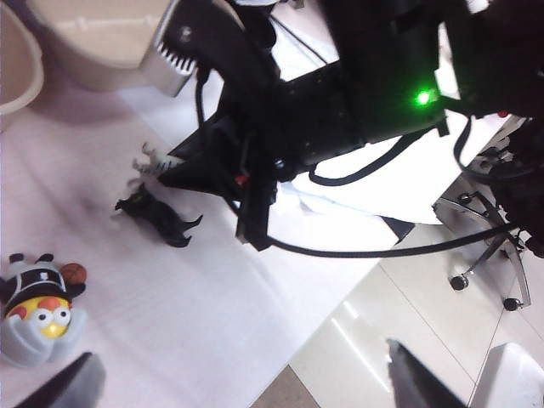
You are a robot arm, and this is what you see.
In image terms, which way, right or left, should the gripper shift to go from the black cat doll at (159, 217) over to the rounded doll at (38, 319)?
A. right
B. left
Answer: B. left
Suppose the robot is aiming for the rounded doll at (38, 319) but is positioned above the black cat doll at (159, 217) by mistake. To fix this, should it move right or left?
A. right
B. left
Answer: B. left
